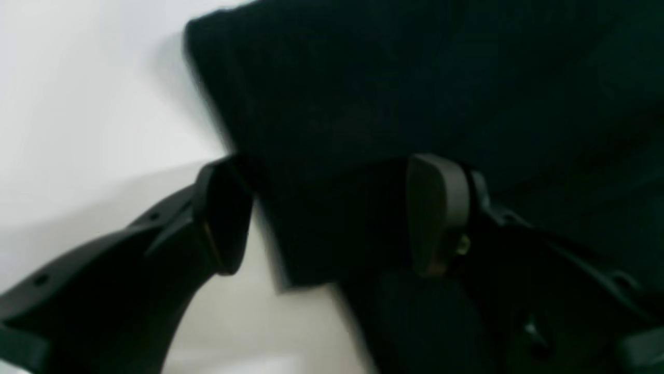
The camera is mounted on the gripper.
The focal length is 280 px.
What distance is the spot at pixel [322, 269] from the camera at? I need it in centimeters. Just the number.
12.1

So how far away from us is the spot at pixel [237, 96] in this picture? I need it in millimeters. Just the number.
110

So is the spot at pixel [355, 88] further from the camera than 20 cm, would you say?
No.

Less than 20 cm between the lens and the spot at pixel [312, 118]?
Yes.

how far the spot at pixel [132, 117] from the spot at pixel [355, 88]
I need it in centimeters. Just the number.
10.2

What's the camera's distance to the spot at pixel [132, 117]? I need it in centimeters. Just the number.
12.8

